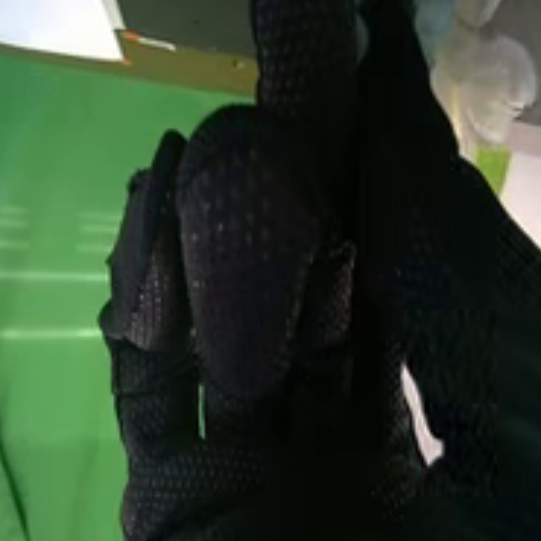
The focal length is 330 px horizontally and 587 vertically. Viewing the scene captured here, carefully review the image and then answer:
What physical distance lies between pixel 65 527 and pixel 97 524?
0.11 meters

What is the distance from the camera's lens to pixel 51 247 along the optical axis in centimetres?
107.6

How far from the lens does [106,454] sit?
1211 mm

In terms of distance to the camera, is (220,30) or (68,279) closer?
(220,30)

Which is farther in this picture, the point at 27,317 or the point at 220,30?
the point at 27,317

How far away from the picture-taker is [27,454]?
1123 millimetres

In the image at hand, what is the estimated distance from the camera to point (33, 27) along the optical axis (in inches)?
9.12

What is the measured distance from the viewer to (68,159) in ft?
3.49

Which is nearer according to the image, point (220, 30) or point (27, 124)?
point (220, 30)

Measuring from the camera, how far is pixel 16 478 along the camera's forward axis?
1120mm

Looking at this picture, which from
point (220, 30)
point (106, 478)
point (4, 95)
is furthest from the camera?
point (106, 478)

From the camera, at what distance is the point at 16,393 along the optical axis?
1.09m

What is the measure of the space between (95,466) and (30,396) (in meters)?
0.26

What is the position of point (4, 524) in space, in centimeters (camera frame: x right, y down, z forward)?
(-91.6, 49.3, 112.4)

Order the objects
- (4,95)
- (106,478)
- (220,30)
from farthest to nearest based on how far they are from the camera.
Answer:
(106,478) > (4,95) > (220,30)

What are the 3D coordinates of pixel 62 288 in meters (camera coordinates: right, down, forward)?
(-0.701, 0.033, 1.100)

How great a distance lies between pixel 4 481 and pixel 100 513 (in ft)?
1.03

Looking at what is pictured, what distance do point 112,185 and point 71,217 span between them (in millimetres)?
143

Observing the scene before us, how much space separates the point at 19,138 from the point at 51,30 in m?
1.01

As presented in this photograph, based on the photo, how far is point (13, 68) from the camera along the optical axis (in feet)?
3.26

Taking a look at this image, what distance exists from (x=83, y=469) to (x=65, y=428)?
108mm

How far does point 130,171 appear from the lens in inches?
44.40

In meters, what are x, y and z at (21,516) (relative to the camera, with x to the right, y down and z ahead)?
(-0.866, 0.482, 1.138)
